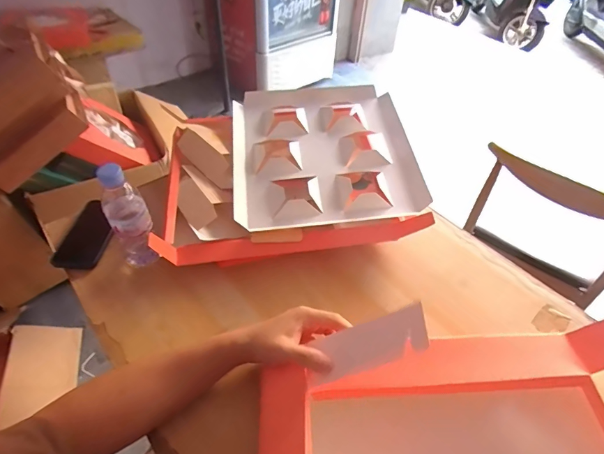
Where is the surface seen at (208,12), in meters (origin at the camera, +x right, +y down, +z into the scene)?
(-0.597, -1.377, 2.537)

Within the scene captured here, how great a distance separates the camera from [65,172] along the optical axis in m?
1.198

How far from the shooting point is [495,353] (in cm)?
50.3

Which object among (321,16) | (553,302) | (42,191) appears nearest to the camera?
(553,302)

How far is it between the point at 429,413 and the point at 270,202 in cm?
40.4

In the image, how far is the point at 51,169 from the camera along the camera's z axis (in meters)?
1.188

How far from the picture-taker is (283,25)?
96.21 inches

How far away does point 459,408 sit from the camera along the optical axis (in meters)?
0.483

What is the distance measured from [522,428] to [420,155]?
2074 mm

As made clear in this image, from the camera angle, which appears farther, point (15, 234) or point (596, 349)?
point (15, 234)

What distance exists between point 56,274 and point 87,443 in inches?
43.82

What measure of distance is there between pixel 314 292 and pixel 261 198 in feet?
0.639

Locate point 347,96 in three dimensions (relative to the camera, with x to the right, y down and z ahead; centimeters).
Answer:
(10.3, -29.3, 88.7)

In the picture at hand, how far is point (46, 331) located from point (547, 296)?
136.9 centimetres

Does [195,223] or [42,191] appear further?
[42,191]

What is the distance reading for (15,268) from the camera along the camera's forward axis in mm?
1289

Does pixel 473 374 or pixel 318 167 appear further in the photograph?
pixel 318 167

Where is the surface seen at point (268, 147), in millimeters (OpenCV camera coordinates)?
(-65, -155, 770)

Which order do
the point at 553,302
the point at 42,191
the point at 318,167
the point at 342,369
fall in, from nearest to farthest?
the point at 342,369 < the point at 553,302 < the point at 318,167 < the point at 42,191

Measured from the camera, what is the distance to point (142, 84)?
8.589ft

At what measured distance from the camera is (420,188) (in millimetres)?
676

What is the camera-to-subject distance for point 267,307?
1.983 feet

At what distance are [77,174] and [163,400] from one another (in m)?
0.997
